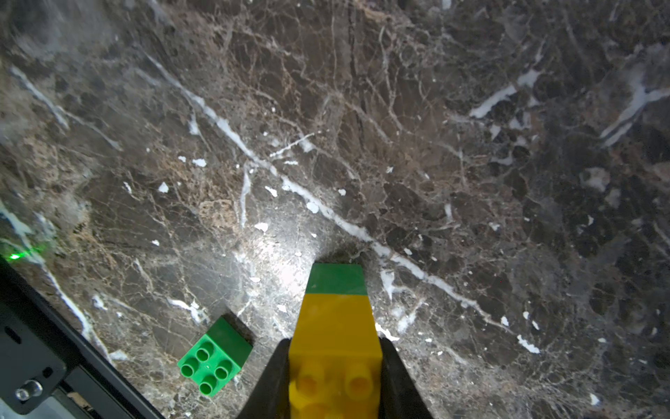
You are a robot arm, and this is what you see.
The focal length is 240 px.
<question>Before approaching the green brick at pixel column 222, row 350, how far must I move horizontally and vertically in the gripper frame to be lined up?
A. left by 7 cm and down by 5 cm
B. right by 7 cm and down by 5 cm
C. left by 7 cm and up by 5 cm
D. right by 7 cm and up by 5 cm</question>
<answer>A</answer>
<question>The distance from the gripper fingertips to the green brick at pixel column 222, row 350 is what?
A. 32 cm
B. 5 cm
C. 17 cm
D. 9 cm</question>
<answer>D</answer>
